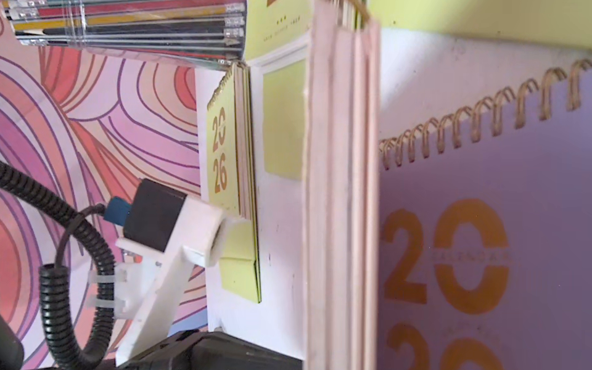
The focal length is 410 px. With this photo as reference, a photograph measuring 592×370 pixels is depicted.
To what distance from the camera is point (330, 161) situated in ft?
0.217

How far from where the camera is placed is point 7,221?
655 mm

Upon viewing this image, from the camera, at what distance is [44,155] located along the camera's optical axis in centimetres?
68.3

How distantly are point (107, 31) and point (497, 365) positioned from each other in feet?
1.317

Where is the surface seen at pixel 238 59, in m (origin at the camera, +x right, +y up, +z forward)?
(-0.054, 0.114, 0.450)

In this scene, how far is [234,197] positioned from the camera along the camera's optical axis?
1.389 ft

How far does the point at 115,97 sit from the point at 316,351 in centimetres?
74.3

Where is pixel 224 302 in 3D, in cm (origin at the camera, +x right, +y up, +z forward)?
(-9.3, -14.8, 55.1)

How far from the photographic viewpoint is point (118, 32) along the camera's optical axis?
40.7cm

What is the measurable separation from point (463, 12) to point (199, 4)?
12.52 inches

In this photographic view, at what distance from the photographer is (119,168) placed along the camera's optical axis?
0.717m

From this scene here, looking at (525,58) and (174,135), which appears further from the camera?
(174,135)

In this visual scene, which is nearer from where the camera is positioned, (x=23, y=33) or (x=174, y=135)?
(x=23, y=33)

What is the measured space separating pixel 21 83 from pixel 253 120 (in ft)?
1.504

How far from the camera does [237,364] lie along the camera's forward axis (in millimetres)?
210

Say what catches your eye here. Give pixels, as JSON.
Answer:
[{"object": "flat lavender calendar", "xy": [542, 323]}]

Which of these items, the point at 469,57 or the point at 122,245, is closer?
the point at 469,57

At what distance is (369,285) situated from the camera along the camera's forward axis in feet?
0.215
